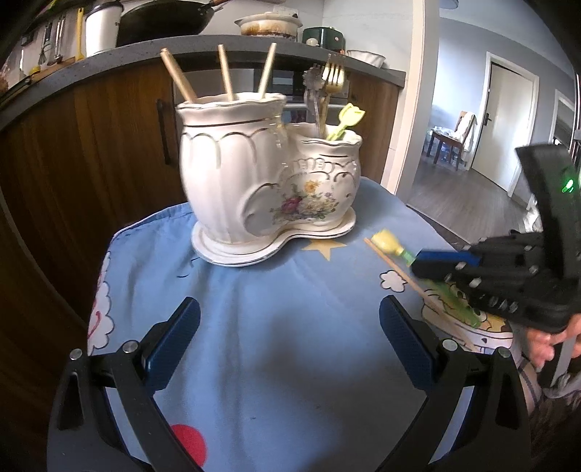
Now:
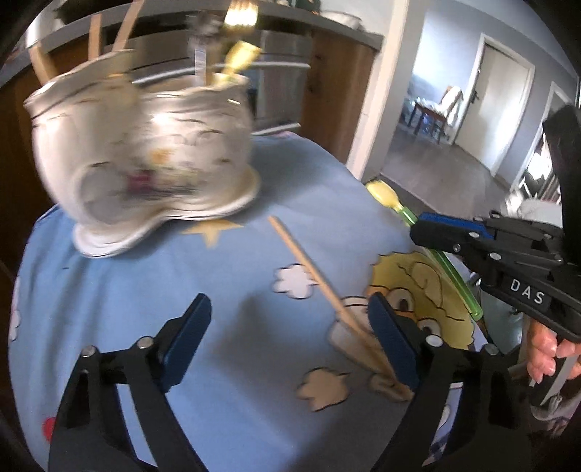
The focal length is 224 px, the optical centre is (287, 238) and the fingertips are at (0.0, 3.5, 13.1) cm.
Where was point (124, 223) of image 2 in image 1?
[265, 237]
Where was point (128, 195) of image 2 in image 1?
[279, 213]
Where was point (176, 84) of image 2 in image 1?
[301, 129]
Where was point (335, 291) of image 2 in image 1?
[419, 287]
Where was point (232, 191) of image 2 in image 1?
[343, 217]
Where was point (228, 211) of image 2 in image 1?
[342, 232]
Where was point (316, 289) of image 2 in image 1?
[407, 286]
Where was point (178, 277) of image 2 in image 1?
[312, 283]
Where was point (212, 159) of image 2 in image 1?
[344, 192]
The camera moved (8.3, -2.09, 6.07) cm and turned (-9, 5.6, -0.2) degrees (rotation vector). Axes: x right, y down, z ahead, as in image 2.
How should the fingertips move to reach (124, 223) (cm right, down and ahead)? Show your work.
In image 1: (265, 237)
Lens distortion: too large to triangulate
Depth ≈ 13.6 cm
Right of the camera ≈ -12.3 cm
Down from the camera ≈ -1.1 cm
From the fingertips = (right, down, depth) − fingertips = (-12.3, -1.1, 13.6) − (0.0, 3.5, 13.1) = (-12.3, -4.6, 0.5) cm
Is that point where the fingertips would close? no
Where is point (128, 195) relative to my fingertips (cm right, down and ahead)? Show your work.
In image 1: (279, 213)
Lens distortion: too large to triangulate
Depth ≈ 12.1 cm
Right of the camera ≈ -10.8 cm
Down from the camera ≈ -2.9 cm
From the fingertips = (right, down, depth) − fingertips = (-10.8, -2.9, 12.1) − (0.0, 3.5, 13.1) = (-10.8, -6.4, -1.0) cm
Is that point where the fingertips would close? no
